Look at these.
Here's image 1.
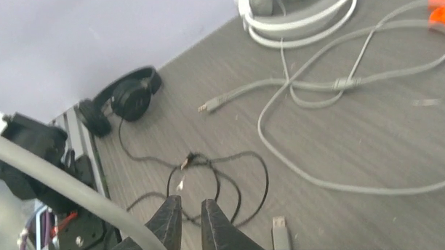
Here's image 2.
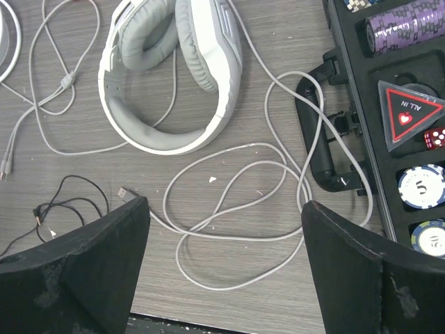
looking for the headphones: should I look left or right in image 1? Left.
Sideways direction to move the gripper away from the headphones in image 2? Right.
